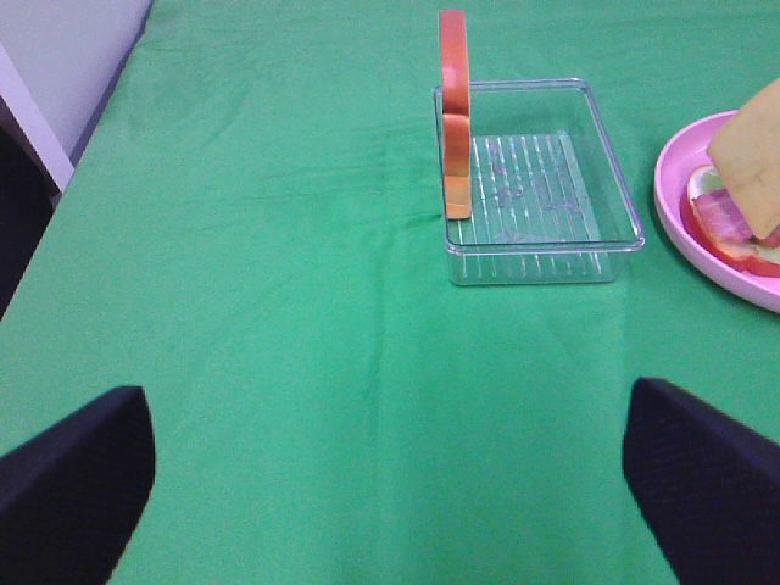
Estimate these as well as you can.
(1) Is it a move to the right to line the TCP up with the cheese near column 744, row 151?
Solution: Yes.
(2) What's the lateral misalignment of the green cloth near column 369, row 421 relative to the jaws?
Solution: 0.008 m to the left.
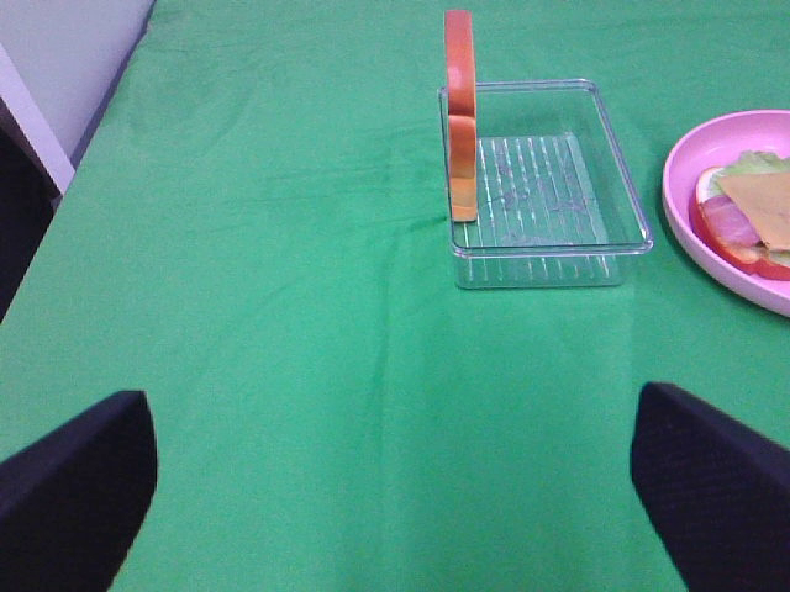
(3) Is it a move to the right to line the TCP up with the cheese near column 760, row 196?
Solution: Yes.
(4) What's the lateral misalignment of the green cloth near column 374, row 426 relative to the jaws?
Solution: 0.008 m to the left.
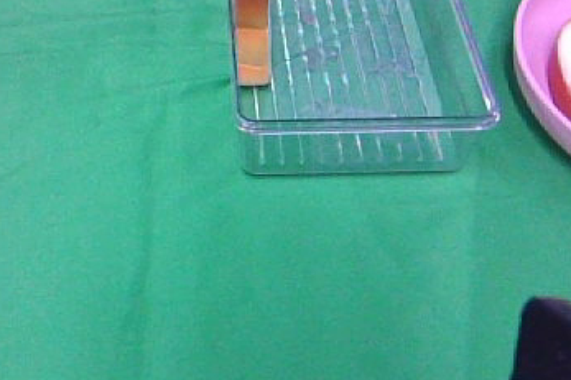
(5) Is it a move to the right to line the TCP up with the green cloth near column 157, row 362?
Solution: No.
